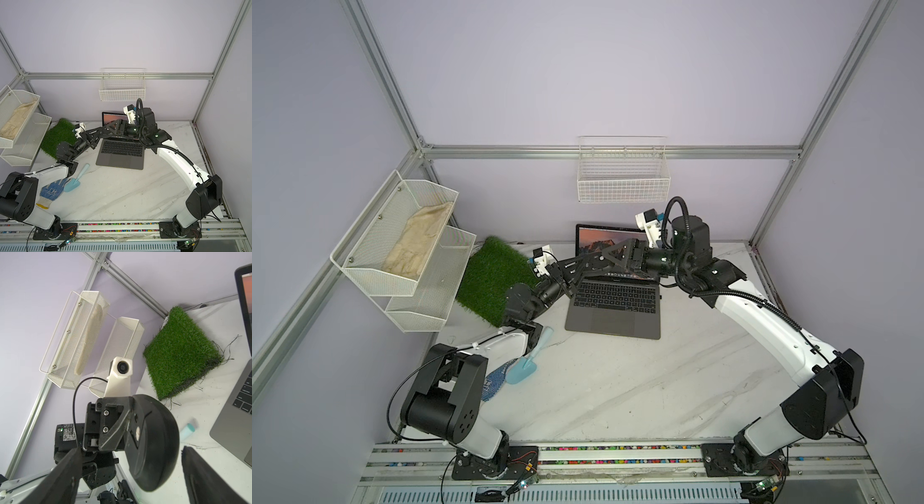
From the fingertips, how would one move along the gripper's axes to arrive at the black oval mouse at <153, 437> (mm)? A rough figure will do.
right 16 millimetres, up 7 millimetres and forward 8 millimetres

